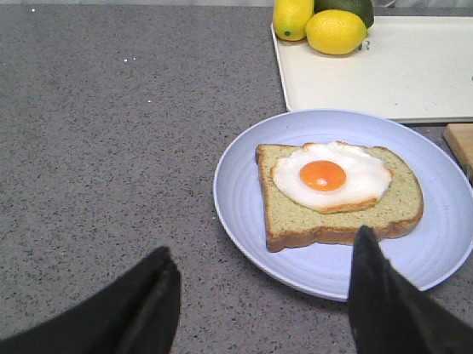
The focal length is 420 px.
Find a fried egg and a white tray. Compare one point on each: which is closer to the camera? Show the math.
Fried egg: pixel (330, 178), depth ≈ 36.2 cm
White tray: pixel (423, 70), depth ≈ 57.1 cm
Comparison: 36.2 < 57.1
Closer to the camera: fried egg
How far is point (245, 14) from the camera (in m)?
0.68
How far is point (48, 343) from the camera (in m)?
0.07
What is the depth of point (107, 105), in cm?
48.7
